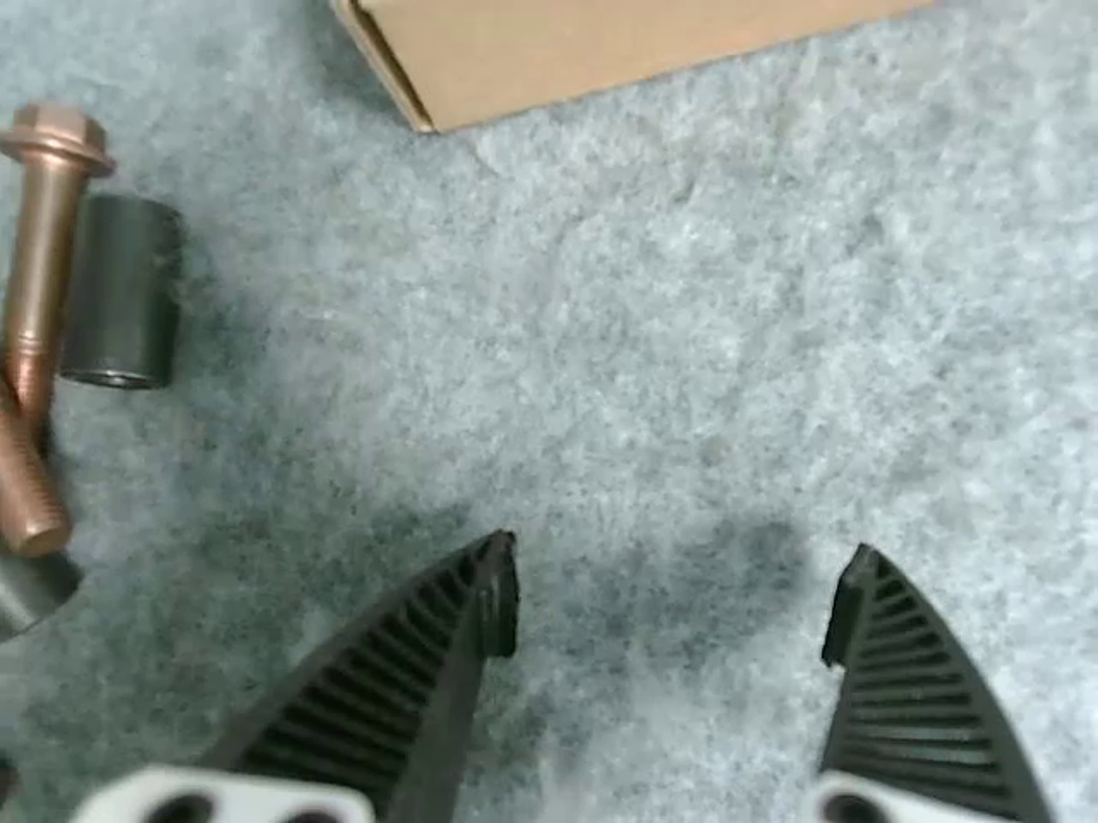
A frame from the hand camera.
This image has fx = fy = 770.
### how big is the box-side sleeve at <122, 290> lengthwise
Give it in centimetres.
The object referred to as the box-side sleeve at <122, 290> is roughly 3.5 cm long.

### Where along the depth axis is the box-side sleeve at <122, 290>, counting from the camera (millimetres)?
Along the camera's viewing axis, the box-side sleeve at <122, 290> is 142 mm out.

